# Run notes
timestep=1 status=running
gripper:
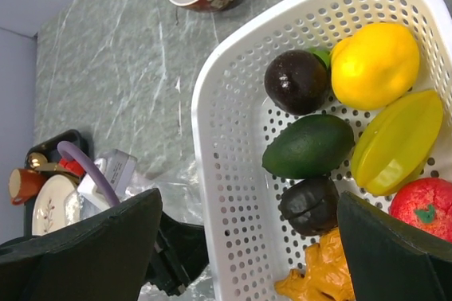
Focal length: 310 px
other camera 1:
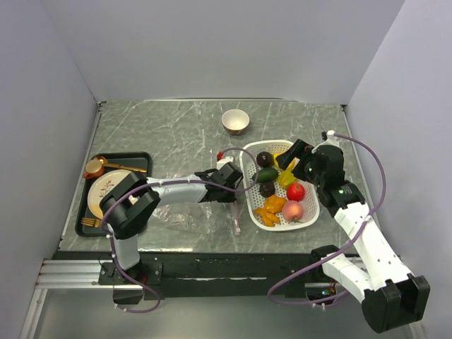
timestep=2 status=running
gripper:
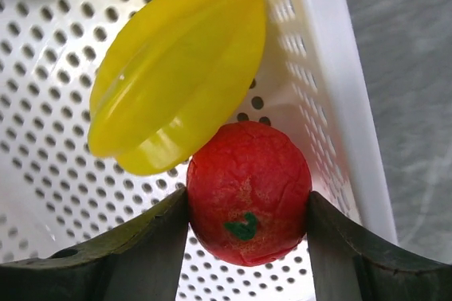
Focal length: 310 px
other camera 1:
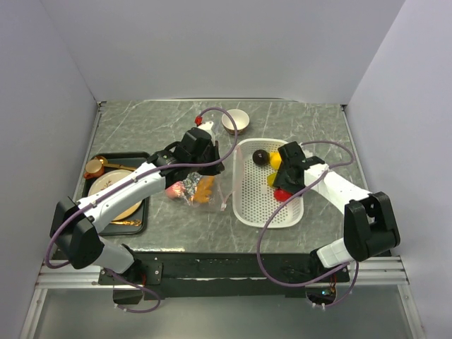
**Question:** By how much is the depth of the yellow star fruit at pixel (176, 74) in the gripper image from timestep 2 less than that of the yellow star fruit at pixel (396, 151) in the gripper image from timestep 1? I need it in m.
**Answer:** 0.132 meters

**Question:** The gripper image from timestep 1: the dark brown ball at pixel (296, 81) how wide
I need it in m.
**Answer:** around 0.060 meters

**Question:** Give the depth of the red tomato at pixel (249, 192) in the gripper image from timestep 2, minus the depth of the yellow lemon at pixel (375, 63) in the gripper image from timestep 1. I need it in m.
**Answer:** -0.129 meters

